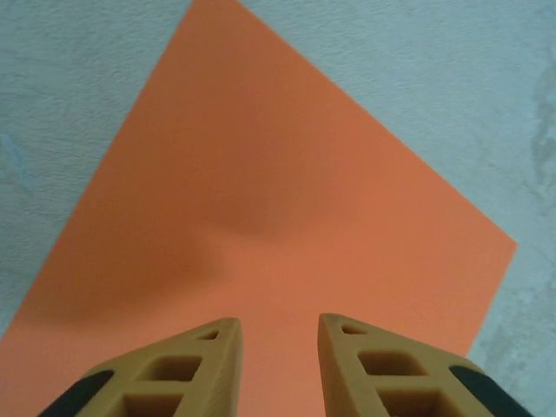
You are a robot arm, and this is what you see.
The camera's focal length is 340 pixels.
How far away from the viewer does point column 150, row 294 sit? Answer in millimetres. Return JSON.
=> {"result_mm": 101}
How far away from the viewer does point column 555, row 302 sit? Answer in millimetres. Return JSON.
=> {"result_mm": 210}
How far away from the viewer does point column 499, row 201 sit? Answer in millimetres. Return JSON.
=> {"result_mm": 169}
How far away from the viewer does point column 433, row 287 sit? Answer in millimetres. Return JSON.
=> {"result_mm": 157}
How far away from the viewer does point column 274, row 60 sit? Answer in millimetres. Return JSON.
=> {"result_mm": 106}
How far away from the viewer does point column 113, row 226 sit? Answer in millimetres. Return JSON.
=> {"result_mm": 93}
